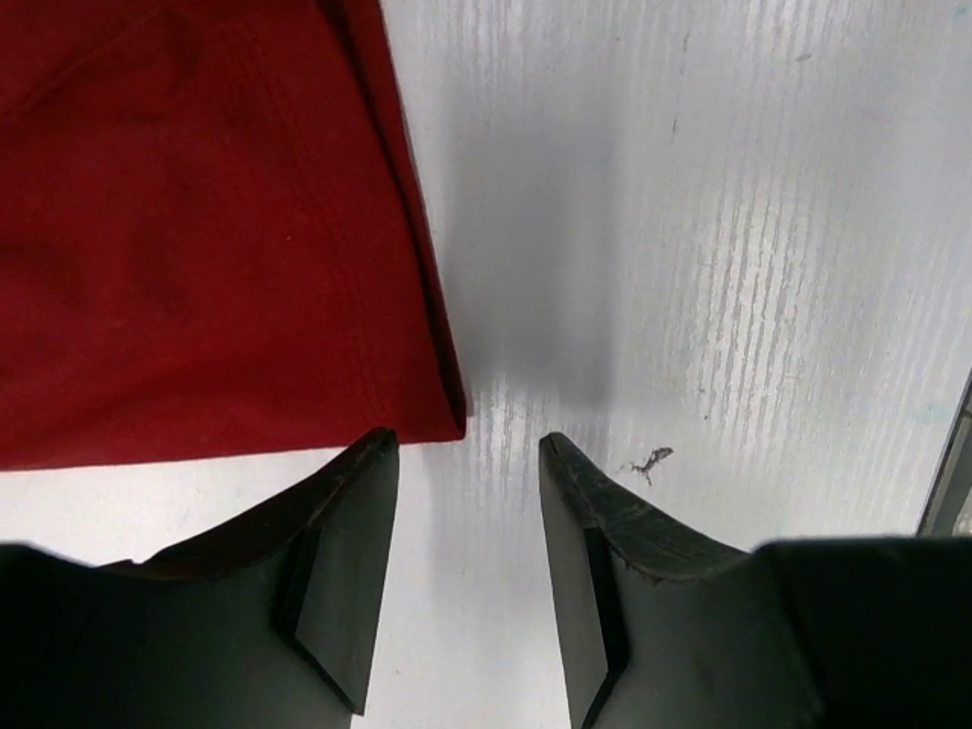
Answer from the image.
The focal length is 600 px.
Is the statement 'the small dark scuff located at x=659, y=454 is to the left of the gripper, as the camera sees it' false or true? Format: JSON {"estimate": "false"}
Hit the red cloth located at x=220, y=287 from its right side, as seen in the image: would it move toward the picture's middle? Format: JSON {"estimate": "no"}
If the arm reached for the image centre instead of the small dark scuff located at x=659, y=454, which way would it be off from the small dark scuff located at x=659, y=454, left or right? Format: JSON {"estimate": "left"}
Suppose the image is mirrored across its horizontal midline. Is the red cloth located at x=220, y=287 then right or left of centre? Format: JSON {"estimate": "left"}
